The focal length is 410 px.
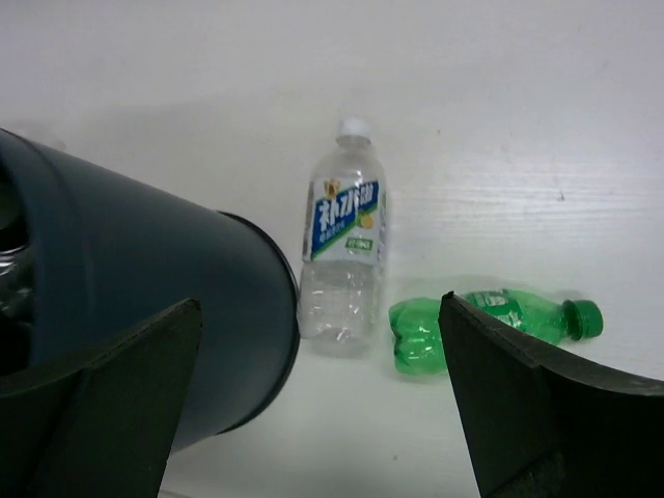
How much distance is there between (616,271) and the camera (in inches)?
13.00

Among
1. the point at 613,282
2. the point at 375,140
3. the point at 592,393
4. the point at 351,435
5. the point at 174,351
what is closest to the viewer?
the point at 592,393

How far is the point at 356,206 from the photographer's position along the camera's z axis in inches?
13.02

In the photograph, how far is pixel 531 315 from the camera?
304mm

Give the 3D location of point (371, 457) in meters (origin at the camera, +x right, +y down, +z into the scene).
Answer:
(0.034, 0.183, 0.364)

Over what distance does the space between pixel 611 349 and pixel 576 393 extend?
0.323 metres

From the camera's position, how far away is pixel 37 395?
69 mm

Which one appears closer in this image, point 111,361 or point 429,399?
point 111,361

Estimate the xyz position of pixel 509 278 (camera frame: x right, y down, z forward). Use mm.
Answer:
(151, 23, 351)

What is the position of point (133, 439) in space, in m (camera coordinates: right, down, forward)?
(-0.049, 0.046, 0.099)

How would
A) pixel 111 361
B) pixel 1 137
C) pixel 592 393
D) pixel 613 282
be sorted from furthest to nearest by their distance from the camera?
1. pixel 613 282
2. pixel 1 137
3. pixel 111 361
4. pixel 592 393

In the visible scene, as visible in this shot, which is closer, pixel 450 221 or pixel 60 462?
pixel 60 462

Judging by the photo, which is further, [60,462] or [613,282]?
[613,282]

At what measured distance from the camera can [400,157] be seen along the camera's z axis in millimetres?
393

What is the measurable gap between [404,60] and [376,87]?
1.49 inches

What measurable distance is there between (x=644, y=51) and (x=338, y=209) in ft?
0.974

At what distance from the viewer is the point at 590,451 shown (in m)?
0.062

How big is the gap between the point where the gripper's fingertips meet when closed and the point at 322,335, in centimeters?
20.5

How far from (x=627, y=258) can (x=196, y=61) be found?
483 millimetres

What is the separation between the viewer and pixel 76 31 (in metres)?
0.538

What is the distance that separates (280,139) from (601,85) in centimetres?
30.1

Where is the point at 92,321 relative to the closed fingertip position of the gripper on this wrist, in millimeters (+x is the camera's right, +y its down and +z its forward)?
(-97, 10, 24)

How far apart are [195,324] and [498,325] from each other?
3.90 inches

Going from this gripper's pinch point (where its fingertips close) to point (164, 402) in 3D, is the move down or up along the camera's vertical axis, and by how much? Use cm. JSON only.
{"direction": "down", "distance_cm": 2.4}

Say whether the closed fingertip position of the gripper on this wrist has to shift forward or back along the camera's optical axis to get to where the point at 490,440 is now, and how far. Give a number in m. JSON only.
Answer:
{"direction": "back", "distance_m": 0.048}

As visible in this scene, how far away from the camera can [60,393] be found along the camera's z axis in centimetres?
7.4

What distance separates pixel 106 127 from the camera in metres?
0.501
